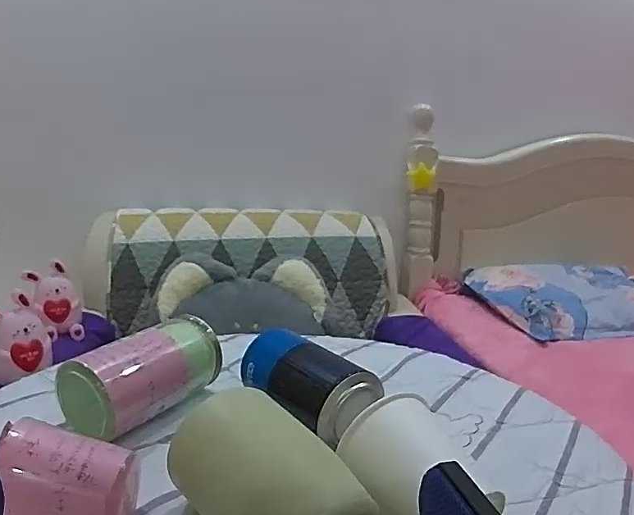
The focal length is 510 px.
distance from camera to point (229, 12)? 121 cm
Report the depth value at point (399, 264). 140 cm
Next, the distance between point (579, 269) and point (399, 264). 60 cm
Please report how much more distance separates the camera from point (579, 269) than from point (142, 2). 27 cm
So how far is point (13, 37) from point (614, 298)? 177 cm
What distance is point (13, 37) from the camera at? 111 cm
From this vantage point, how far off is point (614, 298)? 122 cm
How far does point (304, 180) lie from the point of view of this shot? 133 cm
